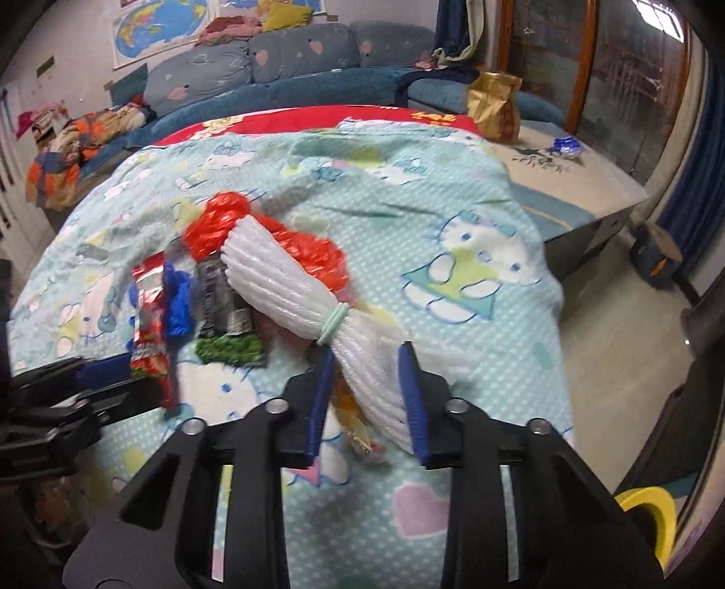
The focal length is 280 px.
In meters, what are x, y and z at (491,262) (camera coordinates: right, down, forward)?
(0.097, -0.020, 0.194)

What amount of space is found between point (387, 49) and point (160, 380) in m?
2.90

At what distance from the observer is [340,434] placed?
13.0cm

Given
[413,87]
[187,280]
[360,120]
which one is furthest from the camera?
[413,87]

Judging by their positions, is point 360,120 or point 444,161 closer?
point 444,161

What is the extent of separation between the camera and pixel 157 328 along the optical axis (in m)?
0.14

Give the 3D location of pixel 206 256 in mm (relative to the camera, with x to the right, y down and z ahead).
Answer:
(-109, -22, 173)

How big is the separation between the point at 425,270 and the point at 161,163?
509 mm

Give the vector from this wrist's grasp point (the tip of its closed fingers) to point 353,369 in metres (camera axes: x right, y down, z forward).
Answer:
(-0.005, -0.004, -0.020)

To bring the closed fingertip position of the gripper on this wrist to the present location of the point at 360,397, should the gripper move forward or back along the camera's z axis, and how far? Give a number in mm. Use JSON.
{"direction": "back", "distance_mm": 19}

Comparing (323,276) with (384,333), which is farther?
(323,276)

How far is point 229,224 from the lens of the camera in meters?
0.18

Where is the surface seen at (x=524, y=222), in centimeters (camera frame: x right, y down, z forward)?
(15.1, -6.2, 22.6)

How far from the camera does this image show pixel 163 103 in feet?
4.70

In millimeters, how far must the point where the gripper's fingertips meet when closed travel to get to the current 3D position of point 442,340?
61

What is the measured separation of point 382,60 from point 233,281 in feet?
9.19

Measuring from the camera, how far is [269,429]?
68mm

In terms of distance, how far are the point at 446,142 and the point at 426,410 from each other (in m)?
0.35

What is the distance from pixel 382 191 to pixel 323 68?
246.3 cm

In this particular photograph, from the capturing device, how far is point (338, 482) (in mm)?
114

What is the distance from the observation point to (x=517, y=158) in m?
0.69

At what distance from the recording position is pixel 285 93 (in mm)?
1449

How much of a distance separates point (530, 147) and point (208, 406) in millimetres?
1083

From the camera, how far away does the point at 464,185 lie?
0.817 ft

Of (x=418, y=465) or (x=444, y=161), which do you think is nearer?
(x=418, y=465)

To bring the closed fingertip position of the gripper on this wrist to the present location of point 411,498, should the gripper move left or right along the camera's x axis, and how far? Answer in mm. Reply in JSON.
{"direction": "right", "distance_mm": 23}

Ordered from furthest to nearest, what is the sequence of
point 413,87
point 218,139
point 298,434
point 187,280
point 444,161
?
point 413,87 > point 218,139 > point 444,161 > point 187,280 > point 298,434
